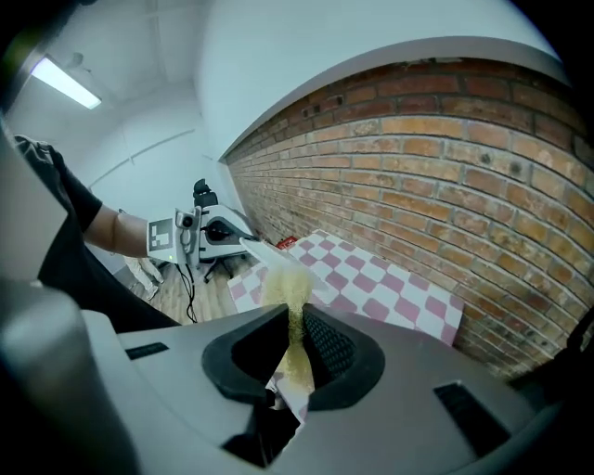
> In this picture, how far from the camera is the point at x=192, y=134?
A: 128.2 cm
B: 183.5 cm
B
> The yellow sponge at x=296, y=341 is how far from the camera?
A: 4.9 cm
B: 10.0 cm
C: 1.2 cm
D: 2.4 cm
B
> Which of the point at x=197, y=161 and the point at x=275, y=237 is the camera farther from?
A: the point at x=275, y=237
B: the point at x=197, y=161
B
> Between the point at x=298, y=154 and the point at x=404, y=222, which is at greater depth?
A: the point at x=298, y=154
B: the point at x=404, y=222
A
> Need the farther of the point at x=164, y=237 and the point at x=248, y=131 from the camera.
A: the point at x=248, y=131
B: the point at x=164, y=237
A
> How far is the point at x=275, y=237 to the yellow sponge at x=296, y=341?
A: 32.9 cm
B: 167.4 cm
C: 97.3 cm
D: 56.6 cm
B
